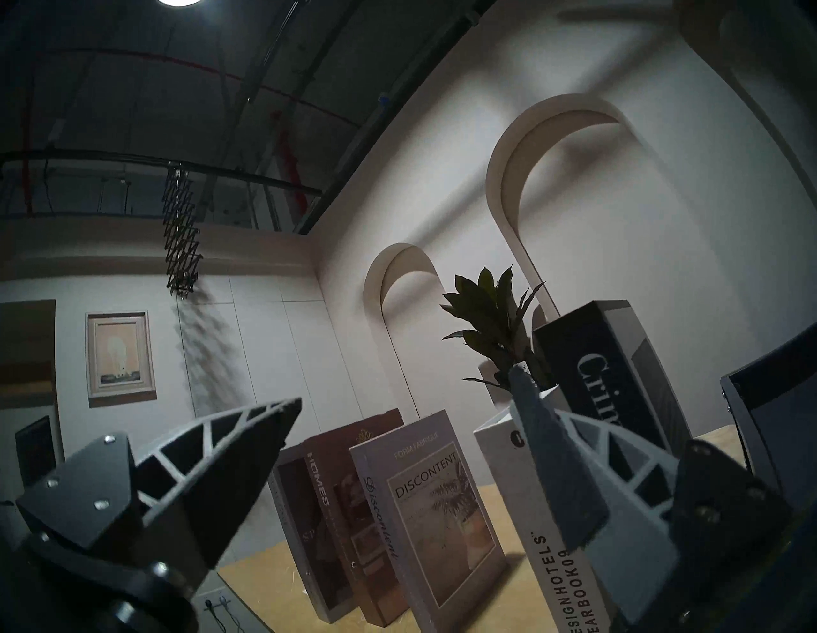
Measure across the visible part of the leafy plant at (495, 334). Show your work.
Real size ≈ 59.4 cm
Endpoints: (488, 270), (501, 387)
Size in the image = √((501 − 488)² + (387 − 270)²) = 118 px
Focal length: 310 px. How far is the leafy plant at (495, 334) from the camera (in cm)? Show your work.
Depth = focal length × real size ÷ size in the image = 310 × 59.4 ÷ 118 = 156.1 cm
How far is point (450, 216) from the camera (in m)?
1.895
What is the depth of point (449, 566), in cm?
33.3
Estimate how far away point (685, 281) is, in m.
1.211
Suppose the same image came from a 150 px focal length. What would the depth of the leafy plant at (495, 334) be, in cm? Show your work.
Depth = focal length × real size ÷ size in the image = 150 × 59.4 ÷ 118 = 75.5 cm
